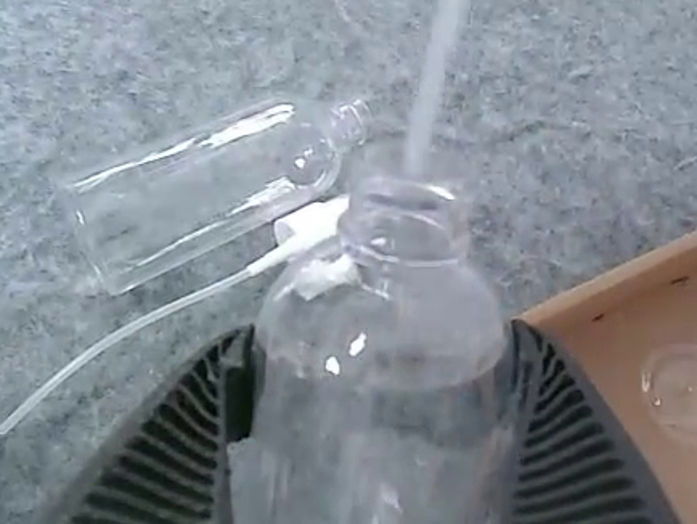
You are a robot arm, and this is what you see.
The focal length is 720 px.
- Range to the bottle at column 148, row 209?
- It's about 274 mm away.
